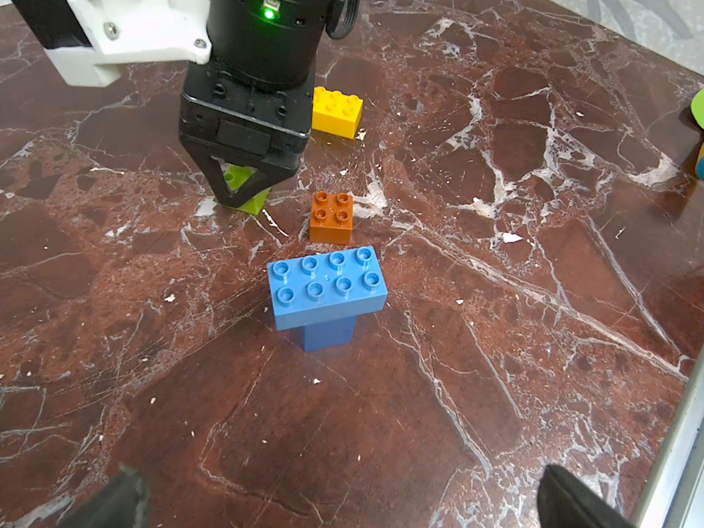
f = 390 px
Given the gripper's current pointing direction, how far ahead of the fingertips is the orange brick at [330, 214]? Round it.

22 centimetres

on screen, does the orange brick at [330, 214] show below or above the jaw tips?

Above

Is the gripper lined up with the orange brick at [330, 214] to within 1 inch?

Yes

